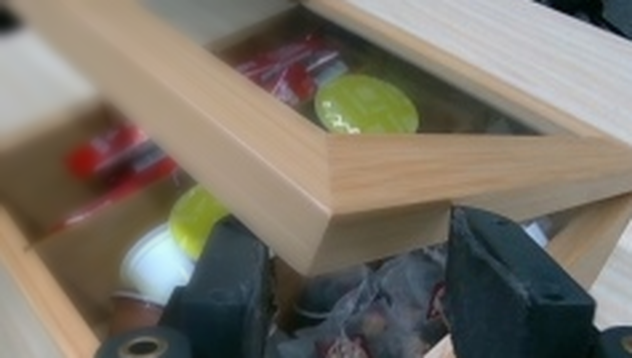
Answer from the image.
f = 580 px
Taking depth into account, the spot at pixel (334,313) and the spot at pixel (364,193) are 14.4 cm apart.
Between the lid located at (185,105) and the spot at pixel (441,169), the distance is 5.2 cm.
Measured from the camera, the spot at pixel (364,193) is 9.0 cm away.
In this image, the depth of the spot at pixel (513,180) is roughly 14.0 cm.
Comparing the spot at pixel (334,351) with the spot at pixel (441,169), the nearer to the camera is the spot at pixel (441,169).
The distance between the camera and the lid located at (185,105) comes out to 9.9 cm.
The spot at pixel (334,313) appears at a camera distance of 22.5 cm.
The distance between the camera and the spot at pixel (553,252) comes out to 21.6 cm.
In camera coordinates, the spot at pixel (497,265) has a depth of 7.8 cm.
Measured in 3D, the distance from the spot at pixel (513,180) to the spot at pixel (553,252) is 9.1 cm.
